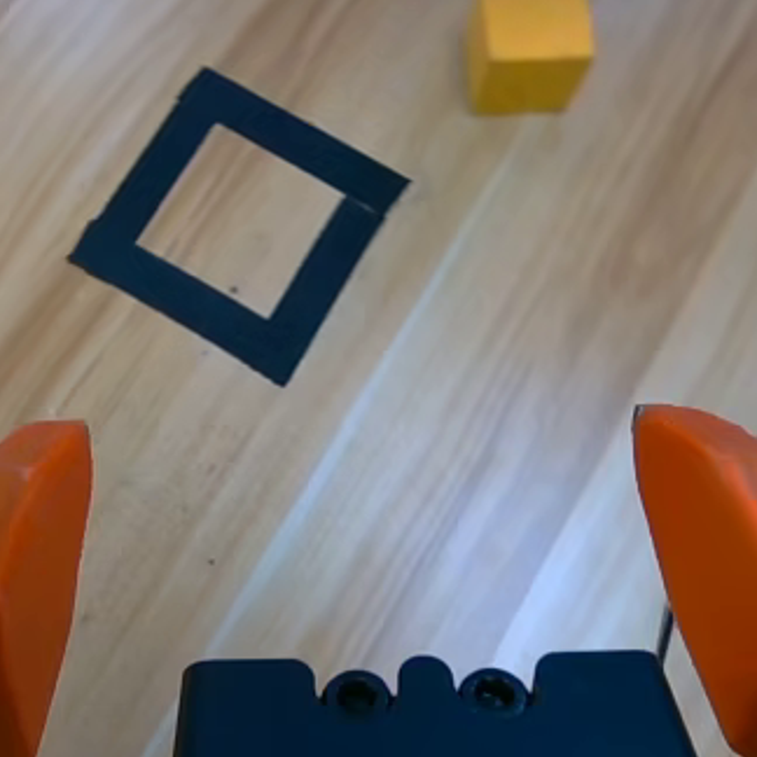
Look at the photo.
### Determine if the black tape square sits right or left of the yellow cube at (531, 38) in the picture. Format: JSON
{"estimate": "left"}

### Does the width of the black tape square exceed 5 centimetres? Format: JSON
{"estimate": true}

